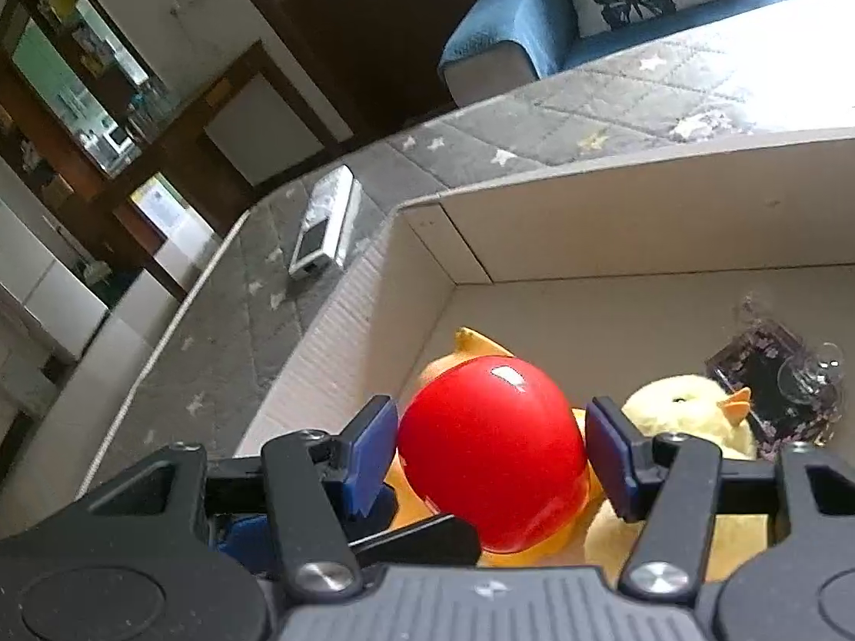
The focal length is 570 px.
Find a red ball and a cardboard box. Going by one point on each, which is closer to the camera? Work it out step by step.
Red ball: at (488, 443), depth ≈ 12.6 cm
Cardboard box: at (612, 272), depth ≈ 29.1 cm
Compare the depths: 12.6 < 29.1
Answer: red ball
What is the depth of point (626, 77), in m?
0.445
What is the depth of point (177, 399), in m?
0.481
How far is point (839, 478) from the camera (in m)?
0.074
